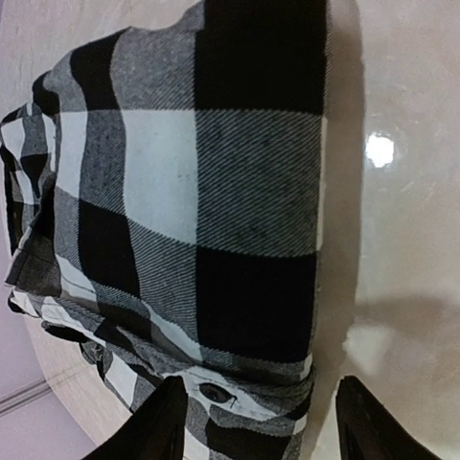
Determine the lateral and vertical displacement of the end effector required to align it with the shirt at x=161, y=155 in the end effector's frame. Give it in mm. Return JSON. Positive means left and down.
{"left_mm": 31, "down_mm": -66}
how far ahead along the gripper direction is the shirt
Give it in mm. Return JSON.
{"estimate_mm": 35}
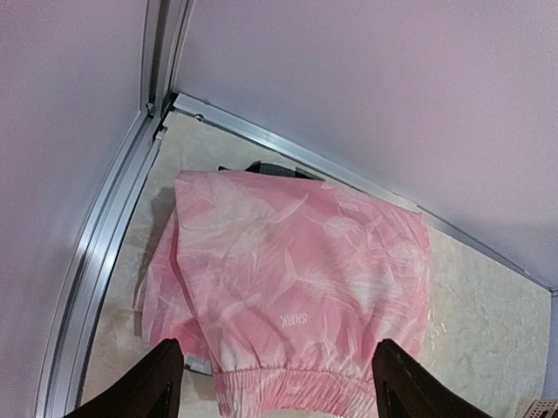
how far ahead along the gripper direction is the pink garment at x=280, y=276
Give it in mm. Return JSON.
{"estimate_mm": 117}
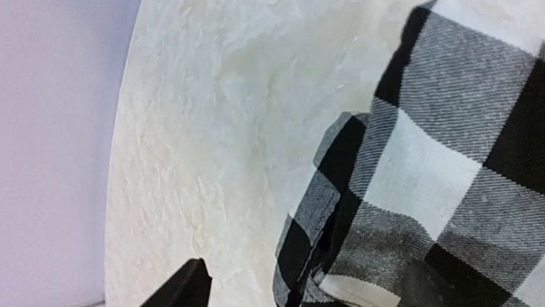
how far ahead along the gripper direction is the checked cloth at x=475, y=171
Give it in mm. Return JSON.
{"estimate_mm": 19}
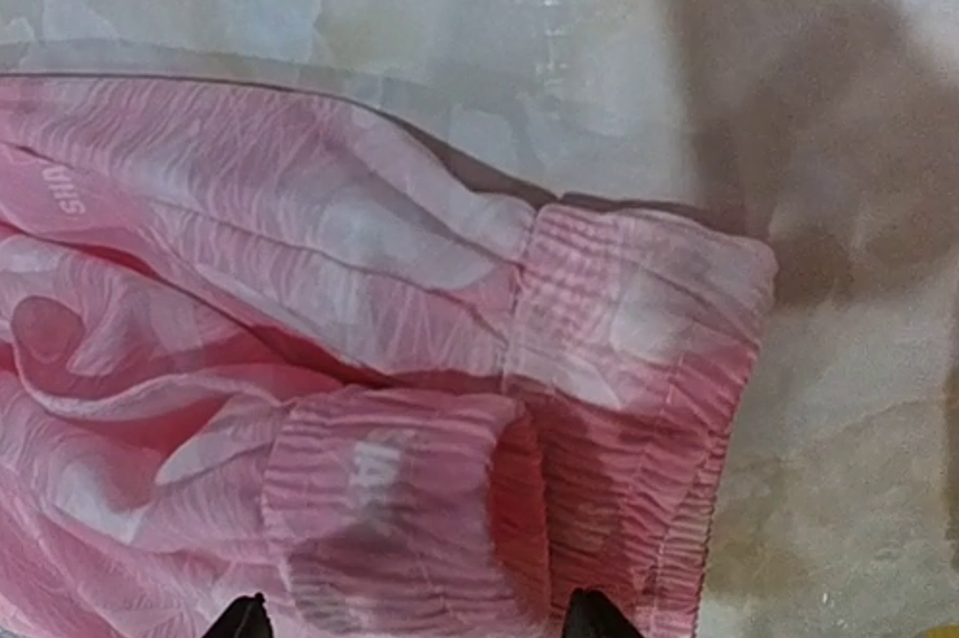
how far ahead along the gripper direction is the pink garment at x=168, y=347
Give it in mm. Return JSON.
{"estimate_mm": 67}
